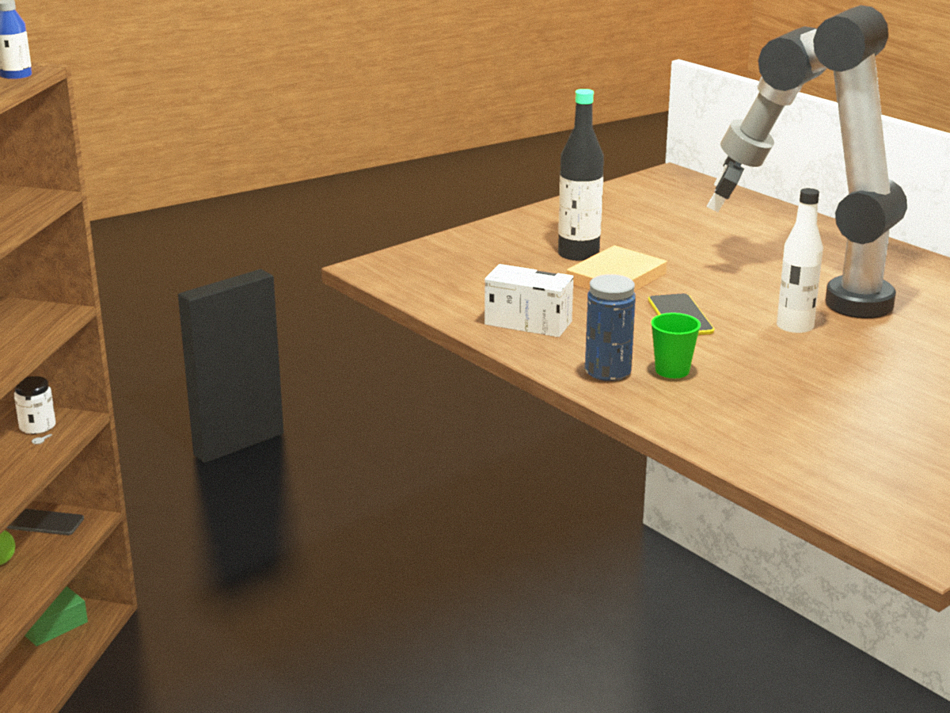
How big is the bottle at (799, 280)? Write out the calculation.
True span: about 23.9 cm
Endpoints: (794, 332), (810, 188)
Span in the image = sqrt((810 - 794)^2 + (332 - 188)^2) = 145 px
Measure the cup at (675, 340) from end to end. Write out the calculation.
True span: about 10.2 cm
Endpoints: (675, 313), (675, 378)
Span in the image = 378 - 313 = 65 px
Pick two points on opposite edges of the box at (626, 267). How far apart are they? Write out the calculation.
True span: about 16.4 cm
Endpoints: (573, 266), (666, 269)
Span in the image = sqrt((666 - 573)^2 + (269 - 266)^2) = 93 px
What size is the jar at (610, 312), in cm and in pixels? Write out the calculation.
True span: about 16.1 cm
Endpoints: (607, 380), (612, 274)
Span in the image = sqrt((612 - 607)^2 + (380 - 274)^2) = 106 px
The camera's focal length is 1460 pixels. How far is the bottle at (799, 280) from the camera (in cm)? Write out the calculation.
Distance from the camera = focal length * true span / span in the image = 1460 * 23.9 / 145 = 240.6 cm
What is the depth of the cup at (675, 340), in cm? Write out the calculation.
Distance from the camera = focal length * true span / span in the image = 1460 * 10.2 / 65 = 229.1 cm
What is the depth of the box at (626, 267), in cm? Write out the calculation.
Distance from the camera = focal length * true span / span in the image = 1460 * 16.4 / 93 = 257.5 cm
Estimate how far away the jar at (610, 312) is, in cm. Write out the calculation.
Distance from the camera = focal length * true span / span in the image = 1460 * 16.1 / 106 = 221.8 cm
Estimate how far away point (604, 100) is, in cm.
635.8
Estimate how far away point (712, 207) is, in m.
2.501
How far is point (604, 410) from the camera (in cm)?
211.8
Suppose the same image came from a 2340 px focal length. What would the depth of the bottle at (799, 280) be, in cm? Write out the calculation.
Distance from the camera = focal length * true span / span in the image = 2340 * 23.9 / 145 = 385.7 cm
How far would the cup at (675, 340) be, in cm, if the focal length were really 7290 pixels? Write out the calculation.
Distance from the camera = focal length * true span / span in the image = 7290 * 10.2 / 65 = 1144.0 cm
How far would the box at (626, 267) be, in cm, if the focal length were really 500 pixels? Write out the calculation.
Distance from the camera = focal length * true span / span in the image = 500 * 16.4 / 93 = 88.2 cm
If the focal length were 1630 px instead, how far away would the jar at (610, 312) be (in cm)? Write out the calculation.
Distance from the camera = focal length * true span / span in the image = 1630 * 16.1 / 106 = 247.6 cm
